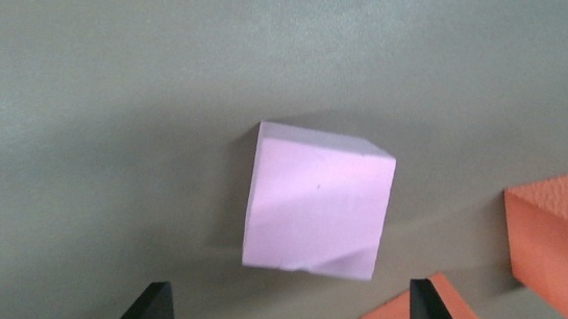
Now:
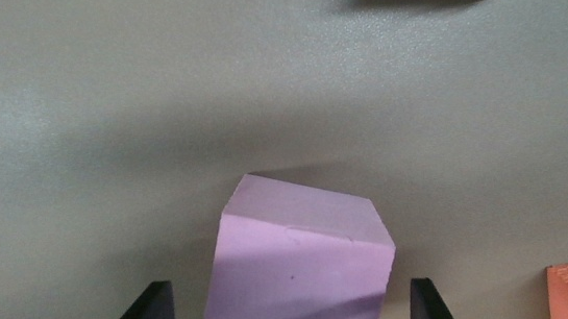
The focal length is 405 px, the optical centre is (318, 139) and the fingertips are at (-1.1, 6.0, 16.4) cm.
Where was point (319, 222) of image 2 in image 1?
[334, 146]
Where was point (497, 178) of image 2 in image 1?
[465, 119]
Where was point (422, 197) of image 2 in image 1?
[407, 136]
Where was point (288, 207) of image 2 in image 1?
[307, 138]
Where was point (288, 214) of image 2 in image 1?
[309, 140]
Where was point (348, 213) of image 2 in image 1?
[353, 143]
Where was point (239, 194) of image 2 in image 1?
[265, 129]
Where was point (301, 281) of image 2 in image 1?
[325, 189]
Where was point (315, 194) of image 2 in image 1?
[322, 133]
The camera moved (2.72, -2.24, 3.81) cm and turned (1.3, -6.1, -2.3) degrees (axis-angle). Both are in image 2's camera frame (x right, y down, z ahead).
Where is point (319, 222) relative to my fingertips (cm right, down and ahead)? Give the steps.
Same point in image 1: (334, 146)
Lens distortion: small
Corrected for the turn = (334, 146) rotated by (-1.3, 6.1, 2.3) degrees = (377, 157)
Parallax in y = 157 − 222 = -65 px
Pixels from centre = 157 − 139 = 18 px
Depth = (focal length × move down − pixels from centre × move ahead) ÷ parallax = (405 × (-2.24) − 18 × 3.81) ÷ (-65) = (-907.2 − 68.58) ÷ (-65) = -975.78 ÷ (-65) = 15.0 cm
Right of the camera = (x − centre x) × depth ÷ focal length = (319 − 318) × 15.0 ÷ 405 = 0.0 cm
Down from the camera = (y − centre y) × depth ÷ focal length = (222 − 139) × 15.0 ÷ 405 = 3.1 cm
Offset = (right, down, depth) − fingertips = (0.0, 3.1, 15.0) − (-1.1, 6.0, 16.4) = (1.1, -2.9, -1.4) cm
Between the fingers? no
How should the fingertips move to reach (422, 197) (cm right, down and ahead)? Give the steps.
Same point in image 1: (407, 136)
Lens distortion: small
Corrected for the turn = (407, 136) rotated by (-1.3, 6.1, 2.3) degrees = (453, 150)
Parallax in y = 150 − 197 = -47 px
Pixels from centre = 150 − 139 = 11 px
Depth = (focal length × move down − pixels from centre × move ahead) ÷ parallax = (405 × (-2.24) − 11 × 3.81) ÷ (-47) = (-907.2 − 41.91) ÷ (-47) = -949.11 ÷ (-47) = 20.2 cm
Right of the camera = (x − centre x) × depth ÷ focal length = (422 − 318) × 20.2 ÷ 405 = 5.2 cm
Down from the camera = (y − centre y) × depth ÷ focal length = (197 − 139) × 20.2 ÷ 405 = 2.9 cm
Offset = (right, down, depth) − fingertips = (5.2, 2.9, 20.2) − (-1.1, 6.0, 16.4) = (6.3, -3.1, 3.8) cm
Between the fingers? no
